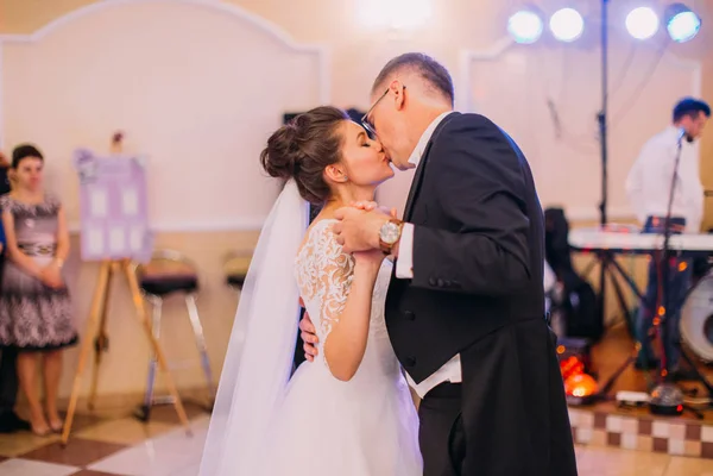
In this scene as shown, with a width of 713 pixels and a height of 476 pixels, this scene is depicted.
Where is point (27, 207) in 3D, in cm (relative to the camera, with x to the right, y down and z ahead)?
(-187, -17, 469)

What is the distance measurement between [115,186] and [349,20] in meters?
1.96

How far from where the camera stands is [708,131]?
6.22m

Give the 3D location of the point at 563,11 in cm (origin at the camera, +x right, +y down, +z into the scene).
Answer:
(149, -163, 591)

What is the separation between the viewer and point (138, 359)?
5242 mm

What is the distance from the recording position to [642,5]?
6.27m

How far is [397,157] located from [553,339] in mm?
538

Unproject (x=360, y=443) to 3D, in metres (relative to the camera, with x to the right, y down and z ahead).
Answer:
(0.01, 0.51, 2.05)

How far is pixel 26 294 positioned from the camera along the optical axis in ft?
15.3

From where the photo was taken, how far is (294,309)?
229cm

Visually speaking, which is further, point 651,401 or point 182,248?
point 182,248

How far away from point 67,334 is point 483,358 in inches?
143

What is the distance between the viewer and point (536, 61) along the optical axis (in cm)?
619

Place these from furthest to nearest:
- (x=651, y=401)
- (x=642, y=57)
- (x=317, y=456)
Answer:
(x=642, y=57) → (x=651, y=401) → (x=317, y=456)

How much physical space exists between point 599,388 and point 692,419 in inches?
25.2

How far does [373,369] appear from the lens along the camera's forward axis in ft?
6.91

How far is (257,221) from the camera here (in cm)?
544

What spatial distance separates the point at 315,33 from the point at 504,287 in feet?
13.9

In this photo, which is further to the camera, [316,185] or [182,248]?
[182,248]

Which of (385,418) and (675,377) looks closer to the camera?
(385,418)

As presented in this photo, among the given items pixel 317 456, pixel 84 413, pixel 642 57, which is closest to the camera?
pixel 317 456

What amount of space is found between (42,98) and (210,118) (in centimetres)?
103

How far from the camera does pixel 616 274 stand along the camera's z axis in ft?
21.9
